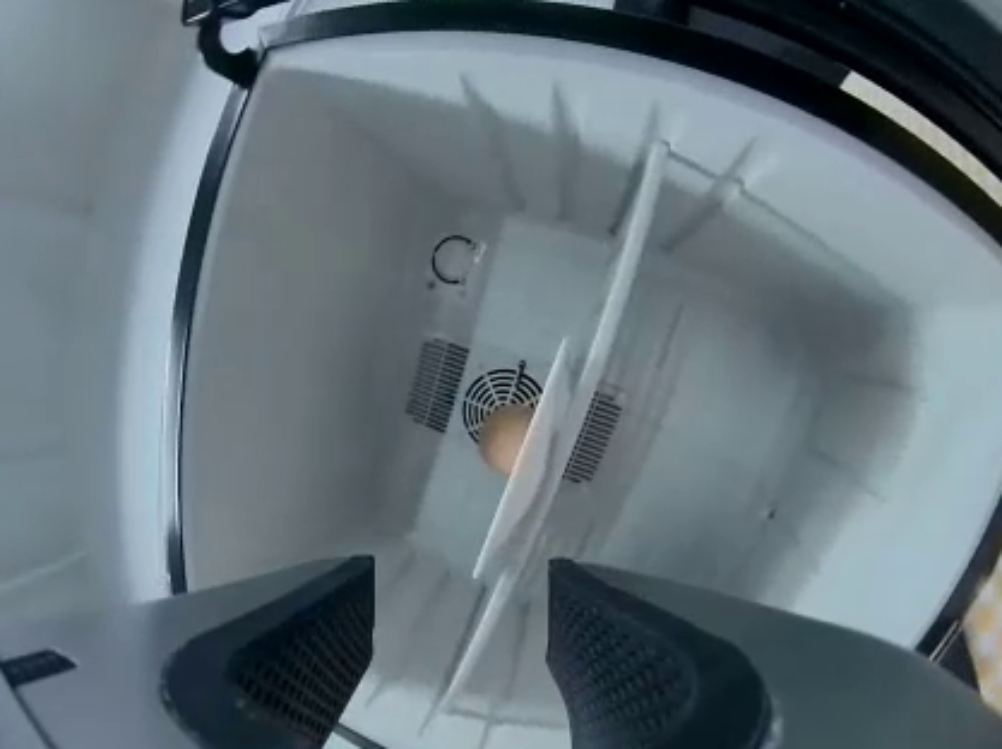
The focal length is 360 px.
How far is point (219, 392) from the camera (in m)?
0.202
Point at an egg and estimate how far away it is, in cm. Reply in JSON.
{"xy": [508, 433], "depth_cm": 19.7}
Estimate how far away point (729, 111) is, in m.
0.093
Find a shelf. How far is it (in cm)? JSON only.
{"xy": [628, 265], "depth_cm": 14.7}
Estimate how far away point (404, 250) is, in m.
0.321
